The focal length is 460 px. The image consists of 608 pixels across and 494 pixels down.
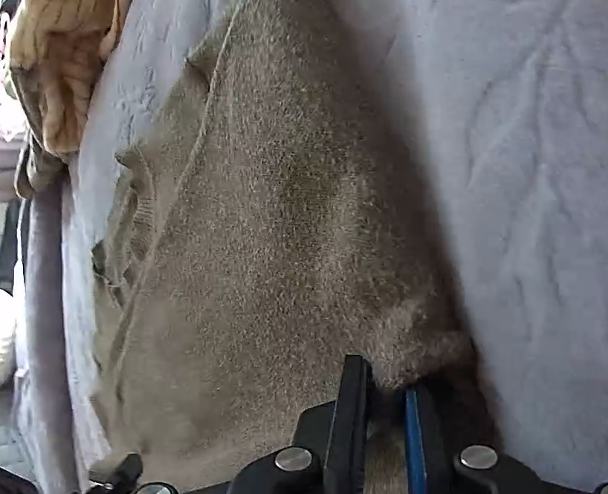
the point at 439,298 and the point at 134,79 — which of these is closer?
the point at 439,298

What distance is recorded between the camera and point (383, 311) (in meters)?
0.107

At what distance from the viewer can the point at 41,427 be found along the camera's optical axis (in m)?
0.681

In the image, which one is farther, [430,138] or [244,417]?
[244,417]

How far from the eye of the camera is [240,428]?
17.6cm

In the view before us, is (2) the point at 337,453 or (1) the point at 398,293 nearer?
(2) the point at 337,453

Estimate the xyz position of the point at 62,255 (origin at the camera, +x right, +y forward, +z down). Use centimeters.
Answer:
(-40.4, 68.5, 1.3)

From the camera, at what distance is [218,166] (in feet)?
0.571

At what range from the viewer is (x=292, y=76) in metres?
0.129

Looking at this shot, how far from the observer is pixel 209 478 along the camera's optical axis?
0.205 metres

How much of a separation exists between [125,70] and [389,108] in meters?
0.270

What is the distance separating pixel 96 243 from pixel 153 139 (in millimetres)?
185

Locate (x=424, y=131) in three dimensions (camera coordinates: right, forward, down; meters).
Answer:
(0.028, 0.102, -0.027)

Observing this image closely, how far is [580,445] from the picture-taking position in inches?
2.68

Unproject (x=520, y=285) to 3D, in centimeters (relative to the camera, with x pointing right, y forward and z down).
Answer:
(4.2, 8.1, 0.8)

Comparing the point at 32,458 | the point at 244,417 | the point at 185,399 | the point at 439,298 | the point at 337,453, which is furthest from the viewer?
the point at 32,458

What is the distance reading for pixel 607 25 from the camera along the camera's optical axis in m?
0.059

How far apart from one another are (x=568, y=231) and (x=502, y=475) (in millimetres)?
45

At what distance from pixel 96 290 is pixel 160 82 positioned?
202 mm

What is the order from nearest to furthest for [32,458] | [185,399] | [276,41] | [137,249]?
[276,41], [185,399], [137,249], [32,458]

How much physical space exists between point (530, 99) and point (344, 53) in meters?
0.065

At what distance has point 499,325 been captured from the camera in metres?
0.086

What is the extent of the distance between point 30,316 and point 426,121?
0.774 m
